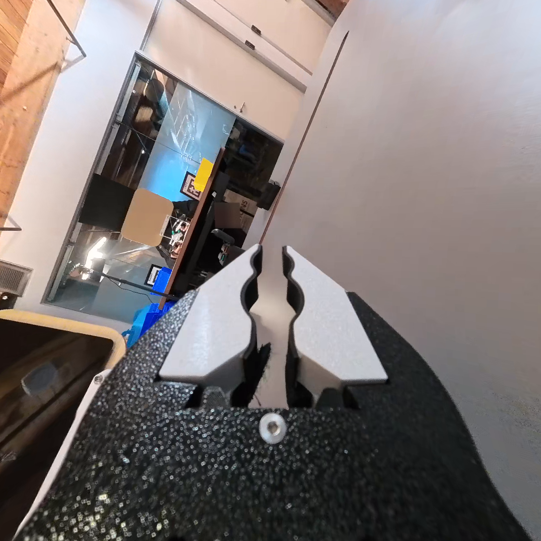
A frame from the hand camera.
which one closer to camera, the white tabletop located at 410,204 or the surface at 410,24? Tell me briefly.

Should be the white tabletop located at 410,204.

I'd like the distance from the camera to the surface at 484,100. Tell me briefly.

Its depth is about 0.4 ft.

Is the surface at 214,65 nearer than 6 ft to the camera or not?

no

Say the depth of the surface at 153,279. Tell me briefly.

It's 8.0 ft away.

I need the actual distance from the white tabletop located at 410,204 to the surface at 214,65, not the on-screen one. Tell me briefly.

About 15.0 ft apart.

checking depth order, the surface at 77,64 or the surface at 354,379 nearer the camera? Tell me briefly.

The surface at 354,379 is closest.

